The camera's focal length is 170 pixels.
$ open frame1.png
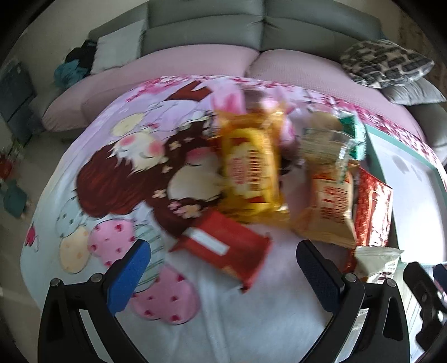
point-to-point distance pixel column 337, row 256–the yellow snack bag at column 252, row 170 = 4.8 inches
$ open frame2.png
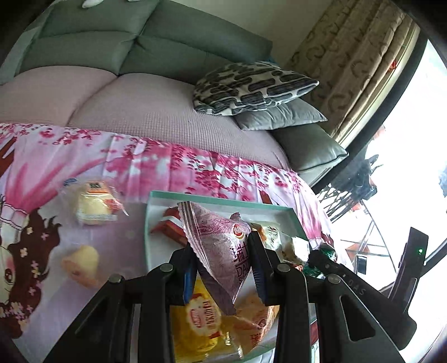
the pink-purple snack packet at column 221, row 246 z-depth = 3.5 inches
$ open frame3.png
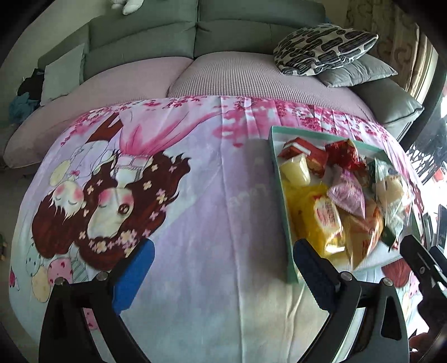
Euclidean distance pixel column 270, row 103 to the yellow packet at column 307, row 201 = 11.1 inches
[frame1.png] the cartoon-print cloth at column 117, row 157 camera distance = 8.3 inches
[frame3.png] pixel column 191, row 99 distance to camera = 13.8 inches
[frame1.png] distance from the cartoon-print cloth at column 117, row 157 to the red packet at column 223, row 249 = 7.8 inches
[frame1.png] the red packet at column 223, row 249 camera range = 5.0 inches
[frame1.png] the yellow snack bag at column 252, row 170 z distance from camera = 4.9 inches
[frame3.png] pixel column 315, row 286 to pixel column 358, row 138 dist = 15.9 inches
